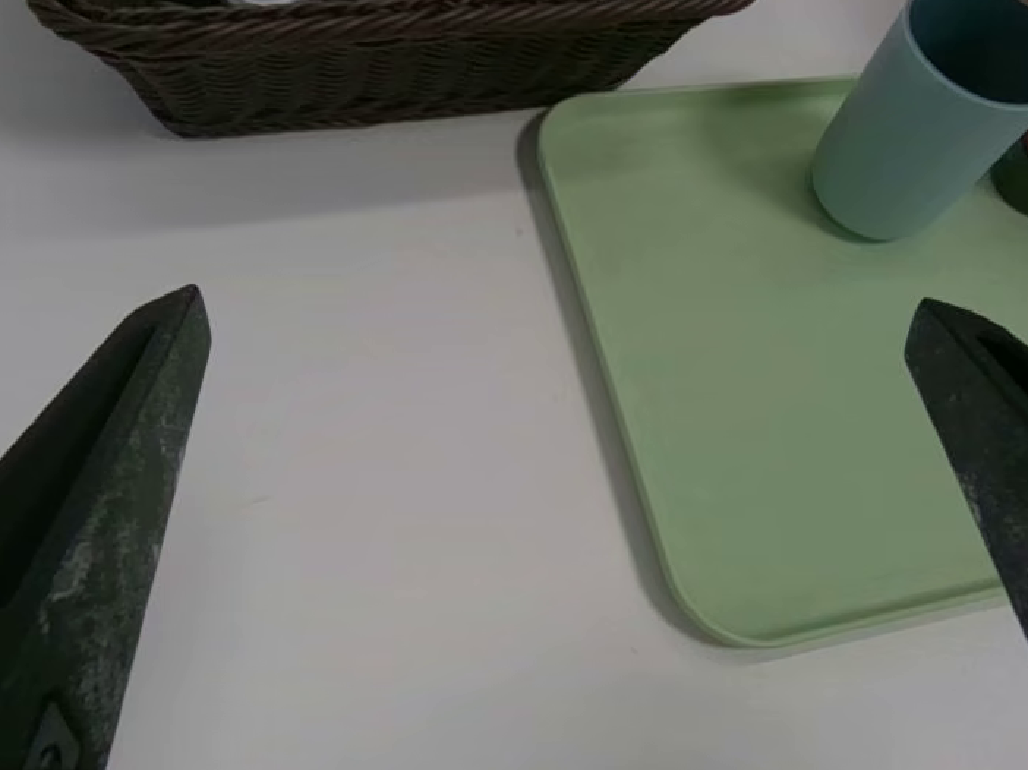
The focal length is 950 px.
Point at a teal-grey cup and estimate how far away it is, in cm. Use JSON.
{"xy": [973, 62], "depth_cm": 41.7}
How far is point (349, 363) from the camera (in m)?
0.389
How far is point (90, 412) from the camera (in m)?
0.098
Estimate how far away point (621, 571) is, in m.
0.362
